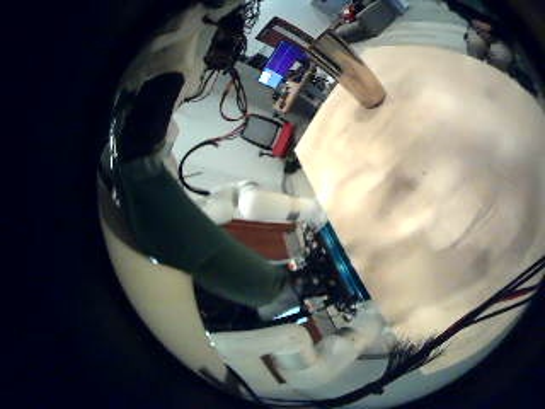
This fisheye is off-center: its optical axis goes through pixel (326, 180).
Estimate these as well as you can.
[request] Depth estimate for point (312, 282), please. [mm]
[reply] Maybe 534 millimetres.
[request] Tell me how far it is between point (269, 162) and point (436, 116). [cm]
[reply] Somewhere around 257 centimetres.
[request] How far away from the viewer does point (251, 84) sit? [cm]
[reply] Approximately 169 centimetres.
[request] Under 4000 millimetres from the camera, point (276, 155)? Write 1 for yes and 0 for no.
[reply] 1
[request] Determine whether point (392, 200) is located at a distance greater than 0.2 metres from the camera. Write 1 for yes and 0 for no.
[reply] 1
